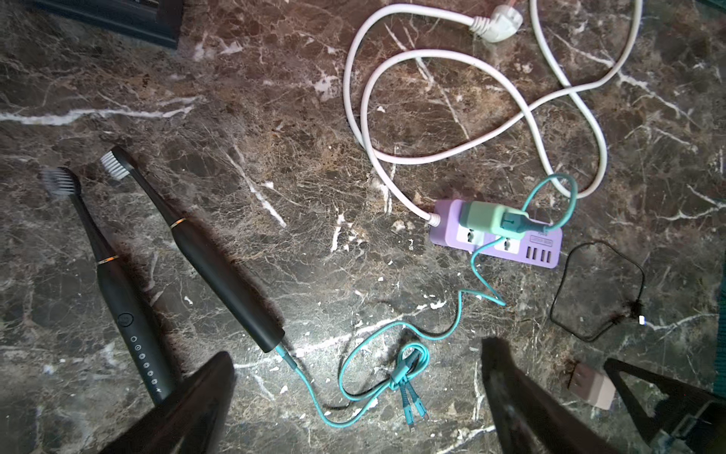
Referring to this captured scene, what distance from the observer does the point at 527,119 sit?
314 mm

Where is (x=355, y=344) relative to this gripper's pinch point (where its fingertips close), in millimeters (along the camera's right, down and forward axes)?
(-1, 77, 184)

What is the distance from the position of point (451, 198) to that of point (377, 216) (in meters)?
0.095

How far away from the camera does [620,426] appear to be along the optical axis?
38.5cm

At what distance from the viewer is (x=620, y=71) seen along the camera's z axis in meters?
0.369

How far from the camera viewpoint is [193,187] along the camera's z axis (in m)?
0.237

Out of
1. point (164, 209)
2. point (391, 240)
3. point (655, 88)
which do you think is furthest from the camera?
point (655, 88)

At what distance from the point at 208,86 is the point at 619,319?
60.1 cm

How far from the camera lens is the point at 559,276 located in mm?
349

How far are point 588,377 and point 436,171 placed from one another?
335 mm

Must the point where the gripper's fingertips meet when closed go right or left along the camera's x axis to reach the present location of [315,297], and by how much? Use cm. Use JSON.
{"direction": "left", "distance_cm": 4.4}

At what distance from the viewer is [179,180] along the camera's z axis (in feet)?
0.769

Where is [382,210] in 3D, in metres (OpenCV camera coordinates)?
(0.029, -0.010, 0.283)

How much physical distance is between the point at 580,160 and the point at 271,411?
48.5 centimetres

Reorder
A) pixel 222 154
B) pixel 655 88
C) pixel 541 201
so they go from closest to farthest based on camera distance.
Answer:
pixel 222 154, pixel 541 201, pixel 655 88

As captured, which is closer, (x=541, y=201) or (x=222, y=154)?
(x=222, y=154)

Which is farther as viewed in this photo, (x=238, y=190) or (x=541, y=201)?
(x=541, y=201)

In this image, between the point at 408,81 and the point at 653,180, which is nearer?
the point at 408,81

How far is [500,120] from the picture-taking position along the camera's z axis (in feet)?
1.047

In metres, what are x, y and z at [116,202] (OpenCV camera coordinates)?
(-0.211, -0.014, 0.223)

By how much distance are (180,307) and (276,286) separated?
0.281ft

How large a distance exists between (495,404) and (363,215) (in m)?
0.205

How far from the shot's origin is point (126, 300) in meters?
0.207

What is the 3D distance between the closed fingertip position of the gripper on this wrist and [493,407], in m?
0.050

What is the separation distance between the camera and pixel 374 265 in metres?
0.283

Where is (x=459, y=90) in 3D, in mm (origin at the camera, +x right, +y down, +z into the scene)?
(124, -145, 304)

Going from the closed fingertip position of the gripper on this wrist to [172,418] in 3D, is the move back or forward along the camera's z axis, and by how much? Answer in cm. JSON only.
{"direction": "back", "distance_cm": 3.0}
